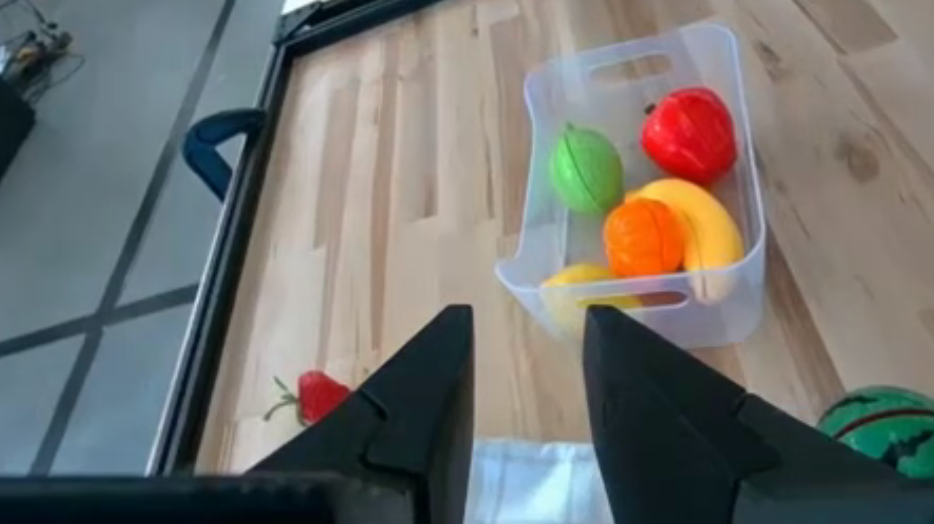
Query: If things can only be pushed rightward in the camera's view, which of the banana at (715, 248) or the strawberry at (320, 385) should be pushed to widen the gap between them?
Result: the banana
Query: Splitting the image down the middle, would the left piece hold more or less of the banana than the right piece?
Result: less
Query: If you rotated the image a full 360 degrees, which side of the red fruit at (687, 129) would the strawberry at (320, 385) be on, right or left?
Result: left
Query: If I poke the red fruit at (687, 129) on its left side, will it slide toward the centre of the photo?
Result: no
